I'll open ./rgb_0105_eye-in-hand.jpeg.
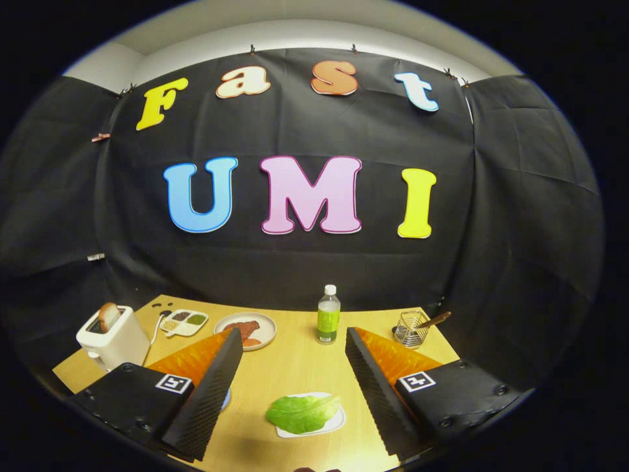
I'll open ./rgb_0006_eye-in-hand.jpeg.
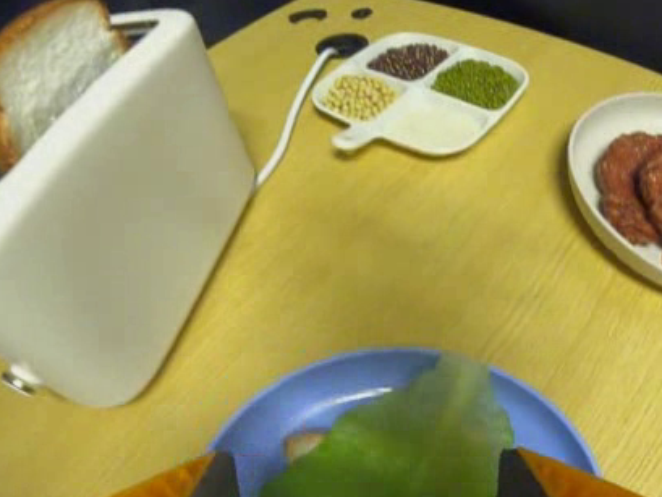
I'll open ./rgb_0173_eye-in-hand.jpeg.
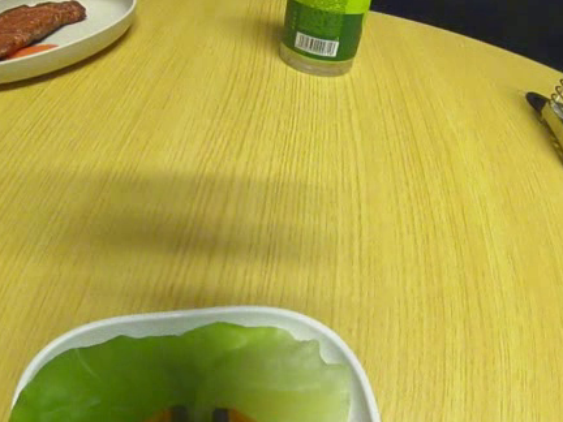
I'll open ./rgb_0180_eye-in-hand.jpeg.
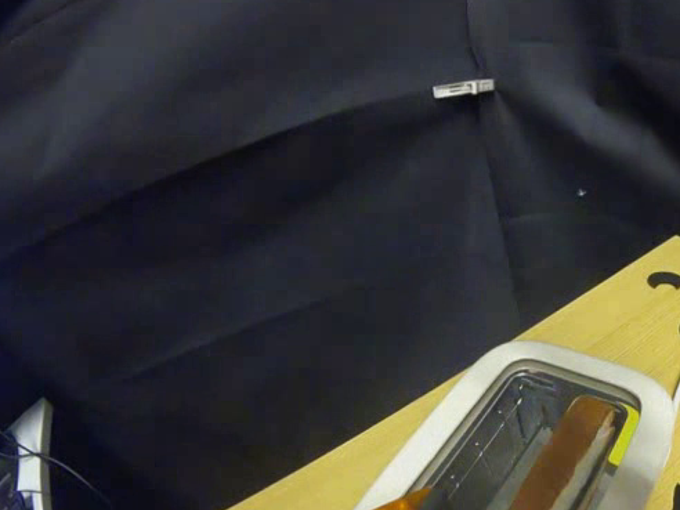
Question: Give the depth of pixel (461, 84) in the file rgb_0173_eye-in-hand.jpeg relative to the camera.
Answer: 14.3 inches.

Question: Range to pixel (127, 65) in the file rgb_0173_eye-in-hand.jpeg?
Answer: 12.2 inches.

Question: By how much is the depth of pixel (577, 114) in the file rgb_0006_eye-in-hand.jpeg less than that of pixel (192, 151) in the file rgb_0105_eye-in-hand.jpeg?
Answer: 12.2 inches.

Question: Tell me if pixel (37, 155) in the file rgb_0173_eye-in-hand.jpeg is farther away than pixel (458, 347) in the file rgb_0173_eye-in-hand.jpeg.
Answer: Yes.

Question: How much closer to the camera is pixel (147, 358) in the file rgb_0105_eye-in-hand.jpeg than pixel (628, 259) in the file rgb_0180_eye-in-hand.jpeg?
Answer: 11.8 inches.

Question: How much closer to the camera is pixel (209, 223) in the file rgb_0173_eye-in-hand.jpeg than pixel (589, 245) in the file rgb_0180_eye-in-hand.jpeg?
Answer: 20.8 inches.

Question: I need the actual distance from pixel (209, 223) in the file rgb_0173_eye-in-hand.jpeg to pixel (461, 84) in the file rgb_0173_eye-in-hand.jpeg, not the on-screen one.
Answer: 11.8 inches.

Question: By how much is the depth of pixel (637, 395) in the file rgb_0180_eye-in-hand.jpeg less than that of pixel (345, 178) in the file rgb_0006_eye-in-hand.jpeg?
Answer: 8.7 inches.

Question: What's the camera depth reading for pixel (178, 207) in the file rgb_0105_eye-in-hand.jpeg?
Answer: 29.2 inches.

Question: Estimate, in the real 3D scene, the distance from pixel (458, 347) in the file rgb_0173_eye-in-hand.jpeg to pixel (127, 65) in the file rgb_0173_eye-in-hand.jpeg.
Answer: 12.5 inches.

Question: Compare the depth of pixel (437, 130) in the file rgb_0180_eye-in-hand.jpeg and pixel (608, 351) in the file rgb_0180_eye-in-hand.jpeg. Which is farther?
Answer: Pixel (437, 130) in the file rgb_0180_eye-in-hand.jpeg.

